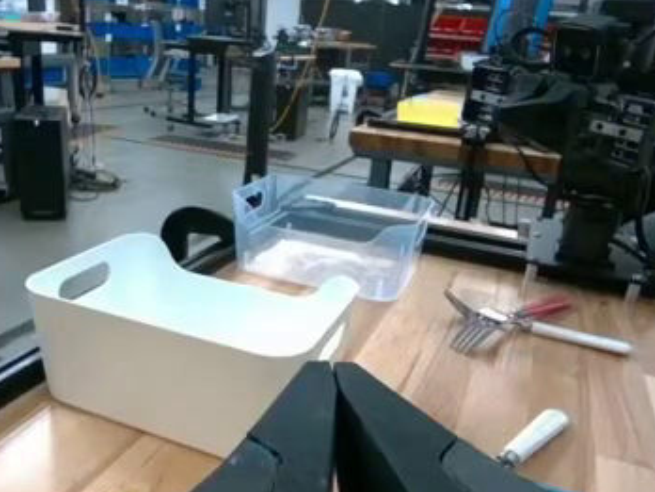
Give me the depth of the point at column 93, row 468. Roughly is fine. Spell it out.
thirty-three centimetres

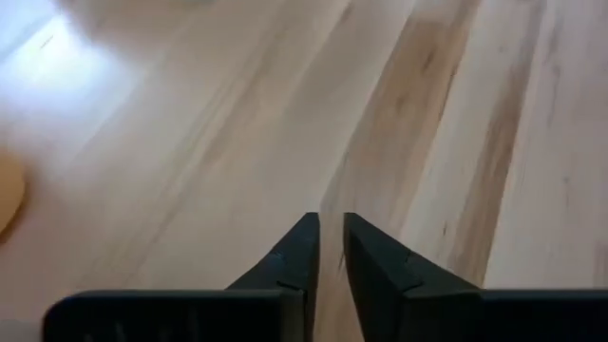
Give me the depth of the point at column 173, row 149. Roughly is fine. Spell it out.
eighteen centimetres

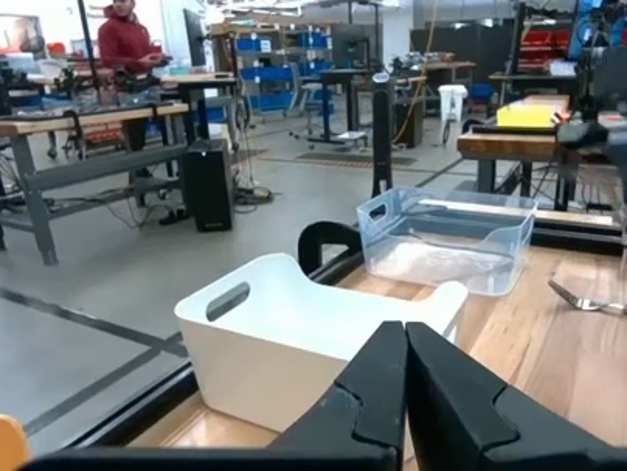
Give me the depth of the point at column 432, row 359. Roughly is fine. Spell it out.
eight centimetres

